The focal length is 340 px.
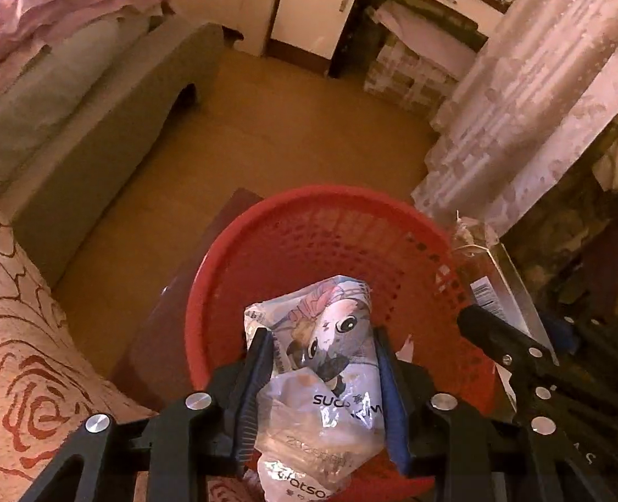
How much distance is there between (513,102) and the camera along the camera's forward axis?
21.68 inches

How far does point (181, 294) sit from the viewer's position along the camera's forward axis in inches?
13.91

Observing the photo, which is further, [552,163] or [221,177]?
[221,177]

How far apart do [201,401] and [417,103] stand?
142.9 centimetres

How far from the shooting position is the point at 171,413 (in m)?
0.070

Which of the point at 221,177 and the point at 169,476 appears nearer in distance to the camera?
the point at 169,476

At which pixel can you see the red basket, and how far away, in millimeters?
[297, 232], 238 millimeters

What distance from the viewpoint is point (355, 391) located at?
0.316 feet

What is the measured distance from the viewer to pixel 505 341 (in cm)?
13.1

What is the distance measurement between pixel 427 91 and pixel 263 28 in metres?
0.716

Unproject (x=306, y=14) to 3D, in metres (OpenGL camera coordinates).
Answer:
(-0.015, 0.915, -1.077)

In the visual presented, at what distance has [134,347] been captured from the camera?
1.031ft

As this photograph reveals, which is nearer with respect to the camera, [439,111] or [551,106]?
[551,106]

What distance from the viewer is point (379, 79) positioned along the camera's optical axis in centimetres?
123.9

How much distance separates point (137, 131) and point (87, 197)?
0.212 m

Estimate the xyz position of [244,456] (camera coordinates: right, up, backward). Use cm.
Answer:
(-1.6, -4.9, -7.0)

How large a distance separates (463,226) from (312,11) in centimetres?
127.1

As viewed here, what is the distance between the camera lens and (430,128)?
128.1 centimetres
